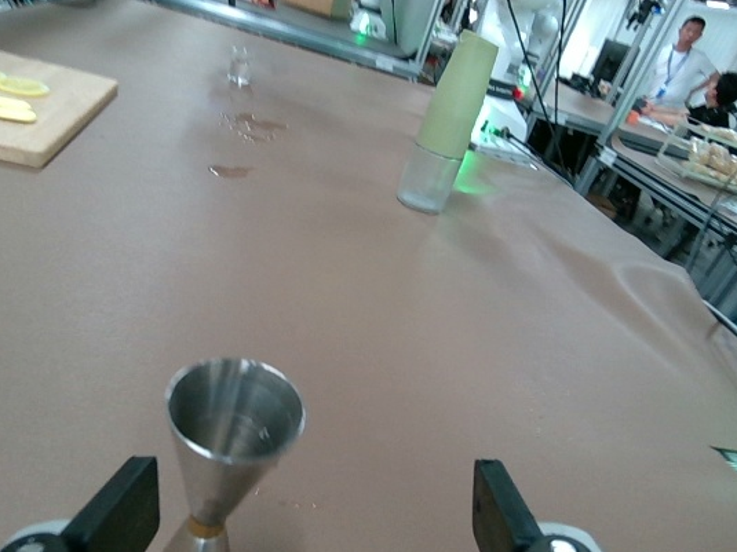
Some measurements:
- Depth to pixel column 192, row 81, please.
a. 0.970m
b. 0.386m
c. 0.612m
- a.
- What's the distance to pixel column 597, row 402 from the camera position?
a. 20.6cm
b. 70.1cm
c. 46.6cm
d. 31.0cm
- c.
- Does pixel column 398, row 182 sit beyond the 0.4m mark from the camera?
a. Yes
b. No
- a.
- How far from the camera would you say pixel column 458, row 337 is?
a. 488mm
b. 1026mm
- a.
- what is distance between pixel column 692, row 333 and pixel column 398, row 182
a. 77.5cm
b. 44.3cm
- b.
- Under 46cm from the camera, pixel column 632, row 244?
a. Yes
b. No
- b.
